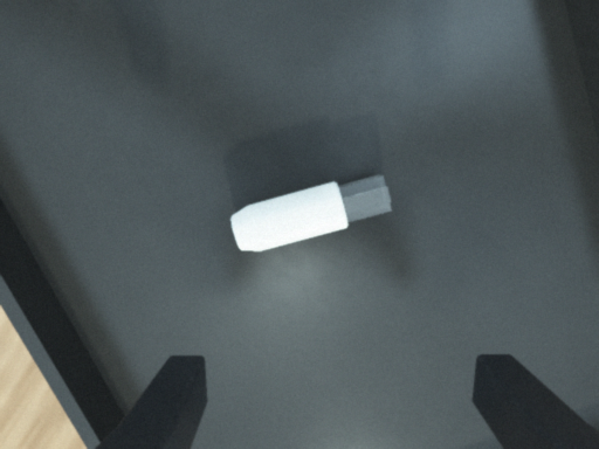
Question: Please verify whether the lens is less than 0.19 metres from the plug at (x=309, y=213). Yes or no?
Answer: Yes

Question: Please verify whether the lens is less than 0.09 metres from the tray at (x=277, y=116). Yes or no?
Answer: No

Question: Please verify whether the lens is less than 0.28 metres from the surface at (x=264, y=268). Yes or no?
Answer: Yes

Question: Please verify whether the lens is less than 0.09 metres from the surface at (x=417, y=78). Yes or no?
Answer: No

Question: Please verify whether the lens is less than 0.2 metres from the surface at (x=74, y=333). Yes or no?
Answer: Yes

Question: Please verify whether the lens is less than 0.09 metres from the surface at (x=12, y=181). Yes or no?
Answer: No

